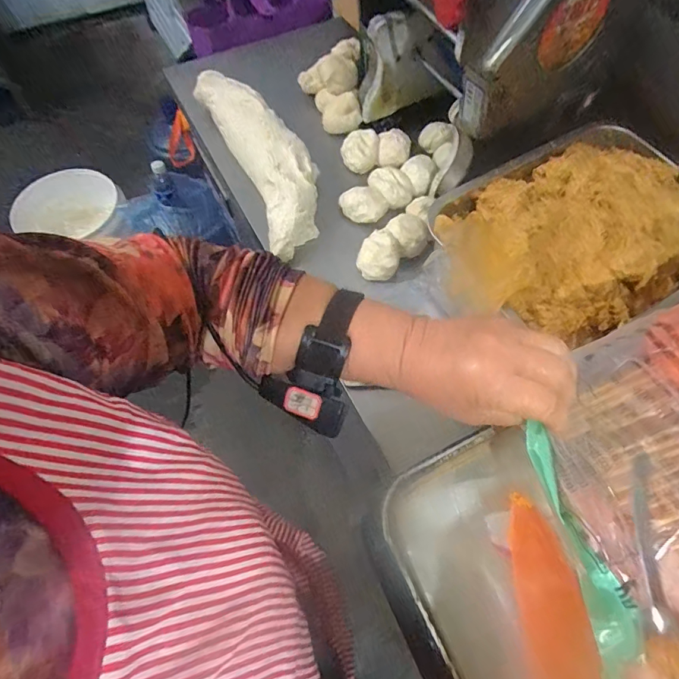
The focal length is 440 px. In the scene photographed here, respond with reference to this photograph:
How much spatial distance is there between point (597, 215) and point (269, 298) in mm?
430

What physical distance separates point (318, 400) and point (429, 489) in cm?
11.4

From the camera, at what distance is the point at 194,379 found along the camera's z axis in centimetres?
120.5

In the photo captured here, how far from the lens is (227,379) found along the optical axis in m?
1.227

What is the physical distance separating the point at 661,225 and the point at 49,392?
0.610 meters

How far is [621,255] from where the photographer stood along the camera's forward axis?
490 mm

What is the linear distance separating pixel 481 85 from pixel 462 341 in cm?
38.6

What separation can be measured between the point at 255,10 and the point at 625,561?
1242mm

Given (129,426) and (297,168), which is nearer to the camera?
(129,426)

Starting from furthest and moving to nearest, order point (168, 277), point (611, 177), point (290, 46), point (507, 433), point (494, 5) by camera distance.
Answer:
1. point (290, 46)
2. point (611, 177)
3. point (494, 5)
4. point (507, 433)
5. point (168, 277)

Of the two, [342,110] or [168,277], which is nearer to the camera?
[168,277]

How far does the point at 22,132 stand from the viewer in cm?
207.5

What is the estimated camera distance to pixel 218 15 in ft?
3.517

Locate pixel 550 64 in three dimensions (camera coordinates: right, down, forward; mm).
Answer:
(258, -335, 536)

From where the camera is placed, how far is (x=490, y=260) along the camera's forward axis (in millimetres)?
480

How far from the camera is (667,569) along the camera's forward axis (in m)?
0.264

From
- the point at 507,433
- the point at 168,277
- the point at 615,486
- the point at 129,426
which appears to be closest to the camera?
the point at 129,426

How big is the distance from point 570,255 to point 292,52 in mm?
858

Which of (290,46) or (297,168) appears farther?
(290,46)

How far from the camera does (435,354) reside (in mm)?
290

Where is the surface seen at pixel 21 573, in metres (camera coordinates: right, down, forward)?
(-0.115, 0.085, 0.159)

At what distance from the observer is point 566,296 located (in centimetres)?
49.0

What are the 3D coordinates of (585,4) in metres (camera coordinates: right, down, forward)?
(0.272, -0.370, 0.486)
